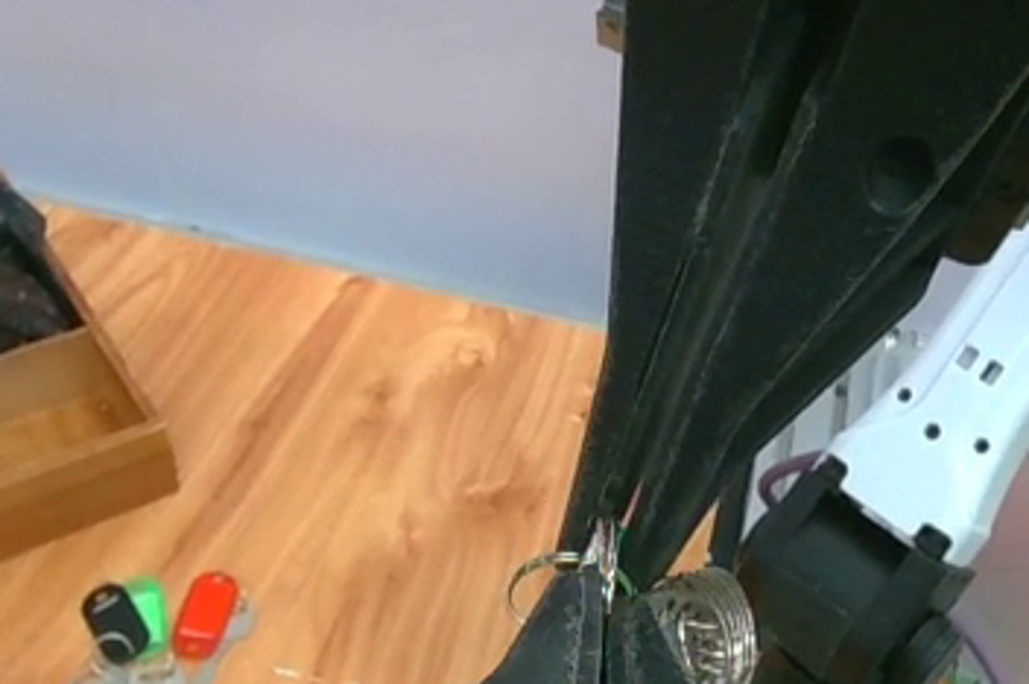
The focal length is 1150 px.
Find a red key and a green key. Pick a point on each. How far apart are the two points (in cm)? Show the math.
Red key: at (211, 603), depth ≈ 54.1 cm
Green key: at (144, 591), depth ≈ 54.4 cm
Gap across the image ≈ 3.4 cm
Depth gap = 54.4 - 54.1 = 0.3 cm
Distance = sqrt(gap across the image^2 + depth gap^2) = sqrt(3.4^2 + 0.3^2) = 3.4 cm
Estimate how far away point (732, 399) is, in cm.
15.3
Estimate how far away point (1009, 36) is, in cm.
11.5
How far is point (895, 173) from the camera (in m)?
0.133
